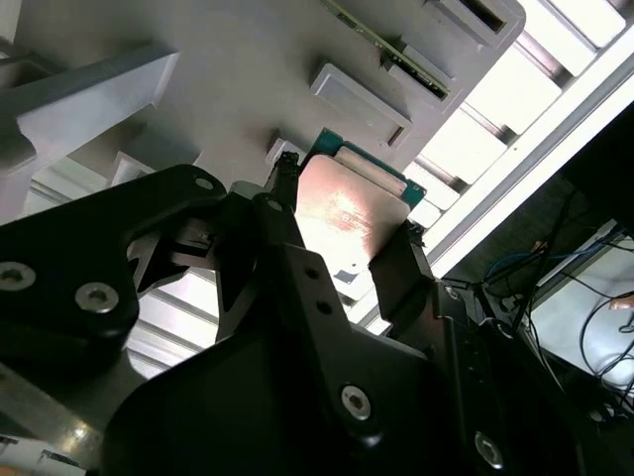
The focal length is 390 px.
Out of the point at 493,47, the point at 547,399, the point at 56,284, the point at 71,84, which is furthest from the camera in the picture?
the point at 493,47

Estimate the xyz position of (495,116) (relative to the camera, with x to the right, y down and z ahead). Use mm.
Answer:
(104, -69, 226)

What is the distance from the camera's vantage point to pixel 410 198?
0.142 meters

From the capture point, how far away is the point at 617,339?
128.8 centimetres

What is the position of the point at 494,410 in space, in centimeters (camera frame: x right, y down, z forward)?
(3.5, 3.4, 7.6)

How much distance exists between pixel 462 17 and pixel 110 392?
0.635 ft

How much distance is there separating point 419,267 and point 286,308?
2.55 inches

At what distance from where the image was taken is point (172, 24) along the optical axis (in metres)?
0.201

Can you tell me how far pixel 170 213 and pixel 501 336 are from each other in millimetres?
91

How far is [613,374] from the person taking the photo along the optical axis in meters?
1.390

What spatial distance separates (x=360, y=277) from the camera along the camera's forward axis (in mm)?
293

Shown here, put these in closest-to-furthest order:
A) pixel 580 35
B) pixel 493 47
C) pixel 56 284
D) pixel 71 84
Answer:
pixel 56 284
pixel 71 84
pixel 493 47
pixel 580 35

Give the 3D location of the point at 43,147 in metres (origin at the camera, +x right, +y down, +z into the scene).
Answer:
(-0.088, -0.029, 0.126)

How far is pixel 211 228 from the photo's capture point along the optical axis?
10.2cm

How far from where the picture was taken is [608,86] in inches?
8.47

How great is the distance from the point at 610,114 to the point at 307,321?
0.798 feet

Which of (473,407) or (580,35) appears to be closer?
(473,407)

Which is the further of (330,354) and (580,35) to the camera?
(580,35)

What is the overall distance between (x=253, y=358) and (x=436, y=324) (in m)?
0.052

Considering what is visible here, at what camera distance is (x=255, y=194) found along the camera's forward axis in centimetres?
11.9

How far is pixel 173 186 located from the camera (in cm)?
9.8

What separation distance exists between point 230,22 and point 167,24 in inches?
1.29
